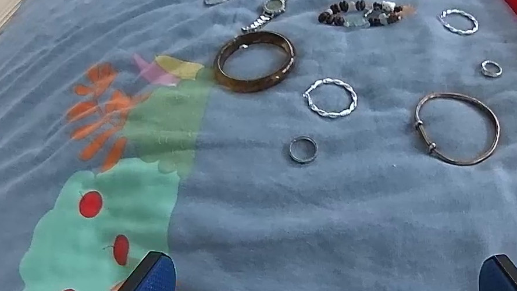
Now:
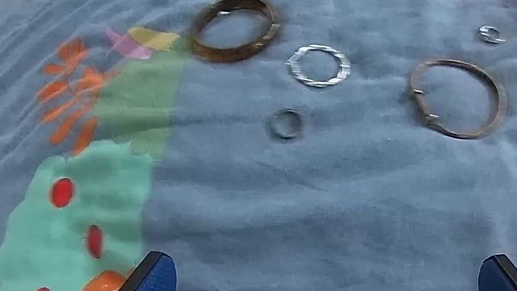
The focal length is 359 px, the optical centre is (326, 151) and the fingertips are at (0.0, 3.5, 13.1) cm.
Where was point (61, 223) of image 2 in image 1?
[89, 232]
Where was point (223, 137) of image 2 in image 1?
[244, 160]
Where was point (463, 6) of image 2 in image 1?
[466, 42]
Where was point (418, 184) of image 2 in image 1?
[418, 205]
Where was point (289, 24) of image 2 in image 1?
[305, 59]
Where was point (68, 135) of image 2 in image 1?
[98, 152]
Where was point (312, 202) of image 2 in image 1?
[323, 220]
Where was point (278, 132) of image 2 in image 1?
[294, 158]
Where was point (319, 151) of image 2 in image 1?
[331, 175]
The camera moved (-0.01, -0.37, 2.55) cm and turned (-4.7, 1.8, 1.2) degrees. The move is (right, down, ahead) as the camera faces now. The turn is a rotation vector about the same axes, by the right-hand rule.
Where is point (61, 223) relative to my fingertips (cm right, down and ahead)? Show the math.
In image 1: (89, 232)
Lens distortion: too large to triangulate
Depth ≈ 19.7 cm
Right of the camera ≈ -18.5 cm
Down from the camera ≈ 5.0 cm
From the fingertips = (right, down, depth) − fingertips = (-18.5, 5.0, 19.7) − (0.0, 3.5, 13.1) = (-18.5, 1.5, 6.6) cm
Between the fingers? no
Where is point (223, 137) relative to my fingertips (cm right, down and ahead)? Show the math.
In image 1: (244, 160)
Lens distortion: small
Without the rotation = (244, 160) rotated by (4.7, -1.8, -1.2) degrees = (232, 132)
Parallax in x = 232 − 223 = 9 px, too small to triangulate
Depth ≈ 22.3 cm
Right of the camera ≈ -6.6 cm
Down from the camera ≈ -0.9 cm
From the fingertips = (right, down, depth) − fingertips = (-6.6, -0.9, 22.3) − (0.0, 3.5, 13.1) = (-6.6, -4.4, 9.2) cm
Between the fingers? no
